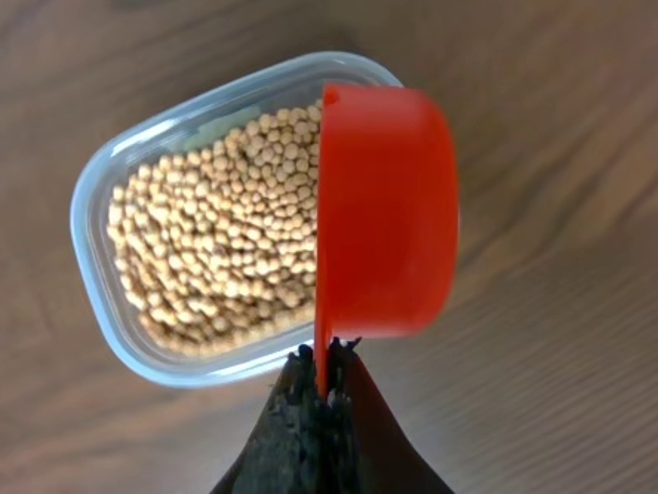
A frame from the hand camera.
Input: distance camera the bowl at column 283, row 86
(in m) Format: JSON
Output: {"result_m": 0.215}
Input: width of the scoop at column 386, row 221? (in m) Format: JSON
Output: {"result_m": 0.028}
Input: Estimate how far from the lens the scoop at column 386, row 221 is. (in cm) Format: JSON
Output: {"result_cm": 9.0}
